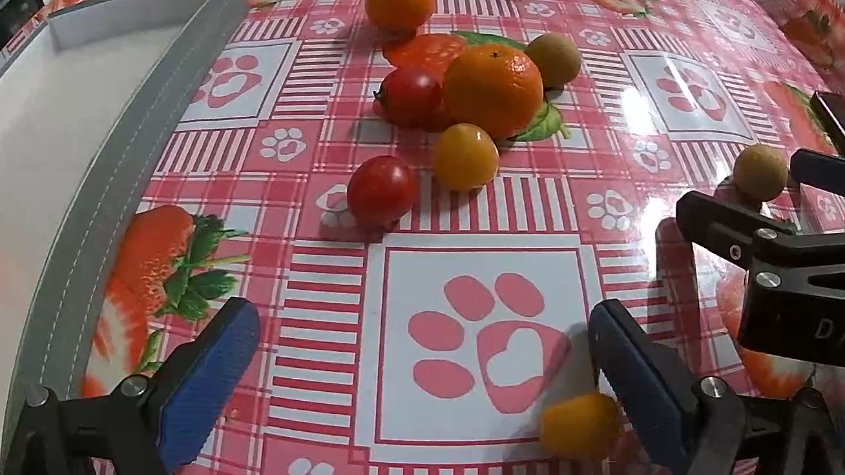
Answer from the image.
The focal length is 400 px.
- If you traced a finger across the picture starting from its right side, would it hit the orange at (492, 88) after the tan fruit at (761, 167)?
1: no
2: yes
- 2
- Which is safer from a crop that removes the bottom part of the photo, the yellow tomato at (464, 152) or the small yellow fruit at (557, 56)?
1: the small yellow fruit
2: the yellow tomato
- 1
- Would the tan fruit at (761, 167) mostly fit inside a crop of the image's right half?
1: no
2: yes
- 2
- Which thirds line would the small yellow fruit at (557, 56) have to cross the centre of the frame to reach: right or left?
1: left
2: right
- 1
